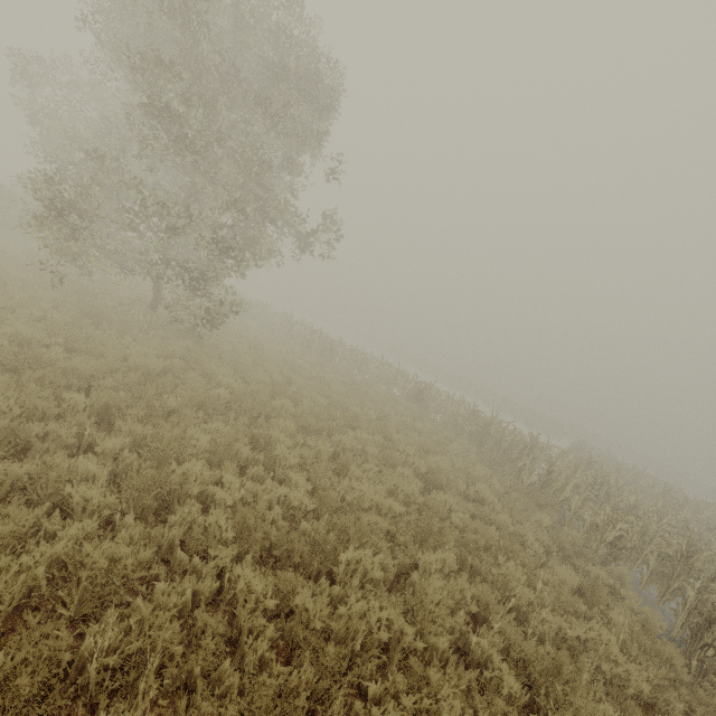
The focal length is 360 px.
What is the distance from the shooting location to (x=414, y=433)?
12953 mm

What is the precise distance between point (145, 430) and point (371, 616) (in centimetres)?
440

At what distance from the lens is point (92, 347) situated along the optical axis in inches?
326

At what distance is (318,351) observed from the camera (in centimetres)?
2291

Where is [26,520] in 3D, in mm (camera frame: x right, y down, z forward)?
(-3447, 1692, 3721)

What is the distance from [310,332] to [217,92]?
14.0 metres

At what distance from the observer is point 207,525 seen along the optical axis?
4488mm

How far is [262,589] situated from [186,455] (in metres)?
2.60

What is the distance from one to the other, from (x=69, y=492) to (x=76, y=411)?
2.30 metres

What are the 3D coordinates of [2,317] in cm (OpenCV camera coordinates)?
(-822, -94, 828)

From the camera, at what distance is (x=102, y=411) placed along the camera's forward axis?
6379 millimetres

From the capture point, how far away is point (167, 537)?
4.16m

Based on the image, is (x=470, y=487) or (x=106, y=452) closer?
(x=106, y=452)

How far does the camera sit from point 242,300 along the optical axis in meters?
12.4

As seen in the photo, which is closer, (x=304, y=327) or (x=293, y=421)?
(x=293, y=421)

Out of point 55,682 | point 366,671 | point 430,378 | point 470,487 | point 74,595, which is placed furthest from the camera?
point 430,378

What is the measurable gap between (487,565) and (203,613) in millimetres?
5028

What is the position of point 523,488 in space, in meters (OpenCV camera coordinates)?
(5.62, 4.44, 12.19)

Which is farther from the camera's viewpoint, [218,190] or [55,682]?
[218,190]

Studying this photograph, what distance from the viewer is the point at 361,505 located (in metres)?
6.76

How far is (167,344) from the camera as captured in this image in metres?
10.5

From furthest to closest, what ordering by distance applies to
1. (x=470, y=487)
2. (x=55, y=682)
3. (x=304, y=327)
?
1. (x=304, y=327)
2. (x=470, y=487)
3. (x=55, y=682)

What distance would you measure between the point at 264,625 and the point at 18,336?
24.7 ft
